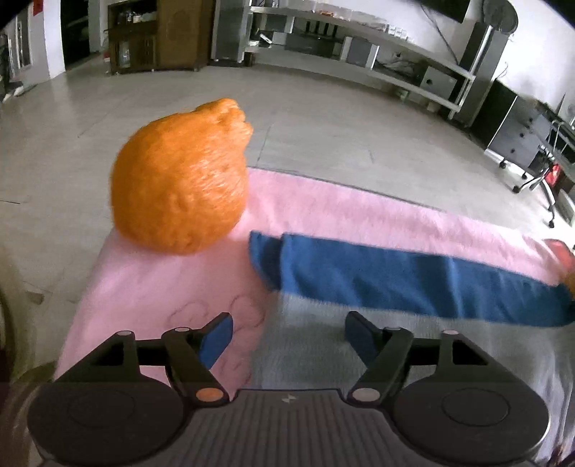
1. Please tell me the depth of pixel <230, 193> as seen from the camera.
approx. 16 centimeters
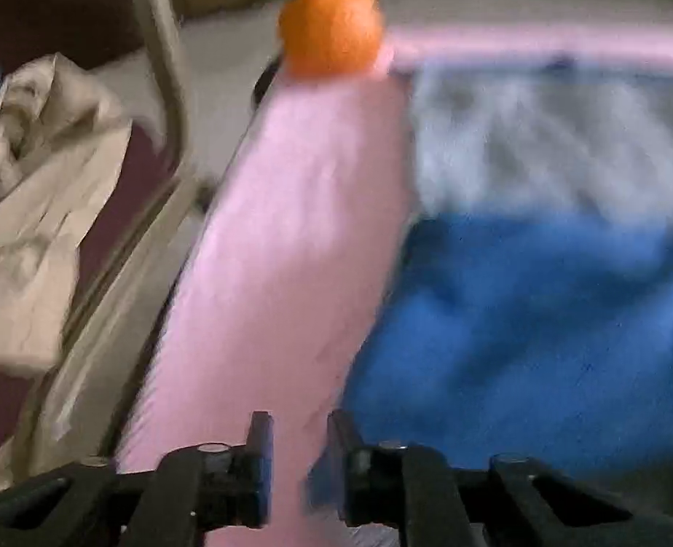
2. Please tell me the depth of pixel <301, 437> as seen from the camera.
approx. 23 centimeters
